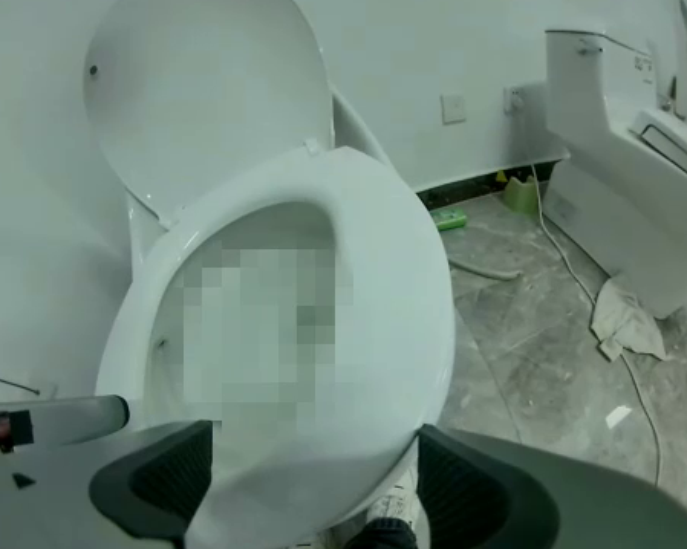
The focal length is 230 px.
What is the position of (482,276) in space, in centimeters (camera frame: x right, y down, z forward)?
(39.9, -0.5, 62.4)

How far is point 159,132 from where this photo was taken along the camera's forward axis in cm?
26.7

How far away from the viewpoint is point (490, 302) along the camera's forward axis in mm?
565

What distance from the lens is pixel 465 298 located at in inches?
23.21

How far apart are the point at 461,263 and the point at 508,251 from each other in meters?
0.171

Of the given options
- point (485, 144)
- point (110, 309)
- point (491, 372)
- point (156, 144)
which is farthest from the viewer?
point (485, 144)

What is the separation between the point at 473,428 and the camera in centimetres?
38.0

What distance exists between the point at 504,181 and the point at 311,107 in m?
0.892

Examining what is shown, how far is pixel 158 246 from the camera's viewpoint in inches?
11.30

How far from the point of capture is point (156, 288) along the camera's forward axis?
0.761ft

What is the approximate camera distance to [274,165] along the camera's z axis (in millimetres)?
311

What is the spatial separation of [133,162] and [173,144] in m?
0.076

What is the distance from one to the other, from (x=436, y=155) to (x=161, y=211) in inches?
31.03

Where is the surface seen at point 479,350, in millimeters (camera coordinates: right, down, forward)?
(325, 169, 489)

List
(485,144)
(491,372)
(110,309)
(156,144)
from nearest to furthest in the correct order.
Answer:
(156,144) → (491,372) → (110,309) → (485,144)

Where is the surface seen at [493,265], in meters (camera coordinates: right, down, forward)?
(0.445, -0.039, 0.640)

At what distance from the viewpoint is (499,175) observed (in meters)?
0.818

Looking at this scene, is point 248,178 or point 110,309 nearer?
point 248,178

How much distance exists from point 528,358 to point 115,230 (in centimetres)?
117.4

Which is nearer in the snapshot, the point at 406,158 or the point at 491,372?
the point at 491,372

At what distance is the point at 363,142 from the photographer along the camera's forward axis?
0.289 m

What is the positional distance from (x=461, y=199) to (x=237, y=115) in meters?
0.842

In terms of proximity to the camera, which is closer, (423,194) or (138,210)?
(138,210)
